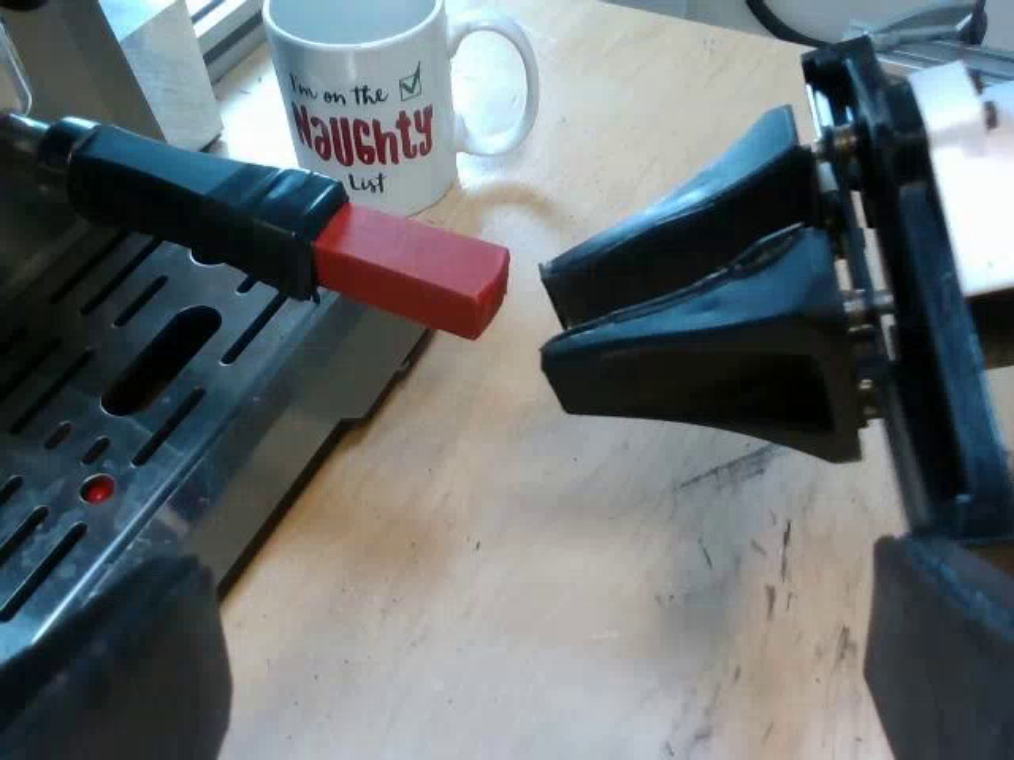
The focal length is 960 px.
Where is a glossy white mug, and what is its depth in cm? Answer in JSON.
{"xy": [373, 95], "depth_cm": 42.8}
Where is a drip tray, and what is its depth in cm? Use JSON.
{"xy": [95, 364], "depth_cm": 34.6}
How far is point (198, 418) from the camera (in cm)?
32.9
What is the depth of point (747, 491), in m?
0.375
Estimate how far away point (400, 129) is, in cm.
44.5
